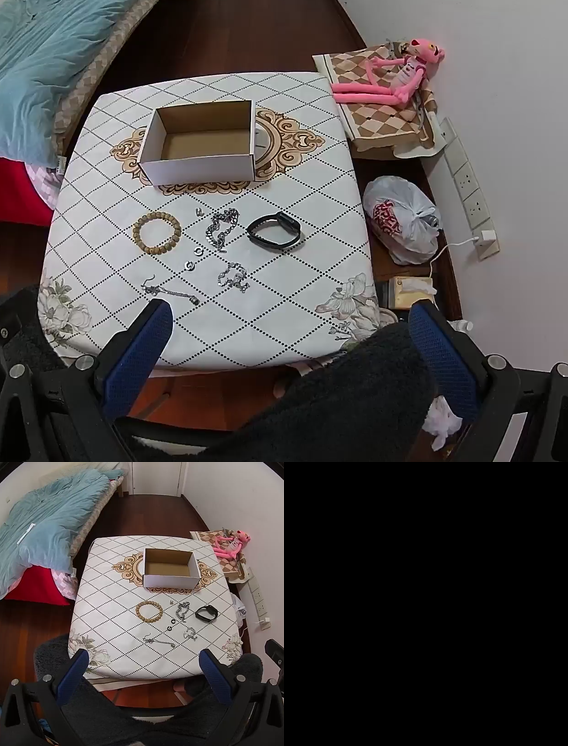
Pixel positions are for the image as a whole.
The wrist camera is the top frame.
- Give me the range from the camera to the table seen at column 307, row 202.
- Around 44.4 cm.
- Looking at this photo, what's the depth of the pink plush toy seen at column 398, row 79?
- That's 78.5 cm.
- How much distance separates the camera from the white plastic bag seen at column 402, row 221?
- I'd say 73.4 cm.
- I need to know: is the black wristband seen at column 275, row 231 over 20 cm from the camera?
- Yes.
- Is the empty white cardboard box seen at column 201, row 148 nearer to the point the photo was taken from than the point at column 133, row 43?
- Yes.
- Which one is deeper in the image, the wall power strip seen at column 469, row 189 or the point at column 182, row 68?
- The point at column 182, row 68 sits farther back.
